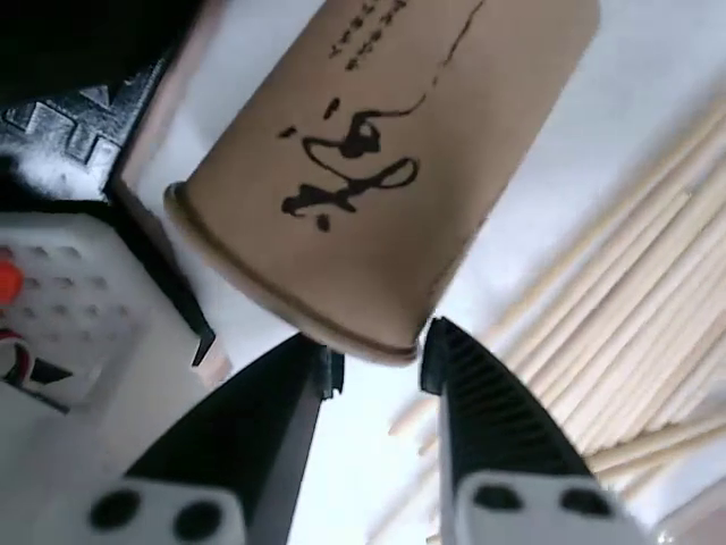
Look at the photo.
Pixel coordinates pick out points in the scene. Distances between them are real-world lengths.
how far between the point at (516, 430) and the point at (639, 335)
0.145 m.
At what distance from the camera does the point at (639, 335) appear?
0.211 m.
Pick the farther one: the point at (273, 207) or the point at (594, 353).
The point at (594, 353).
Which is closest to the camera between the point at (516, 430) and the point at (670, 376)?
The point at (516, 430).
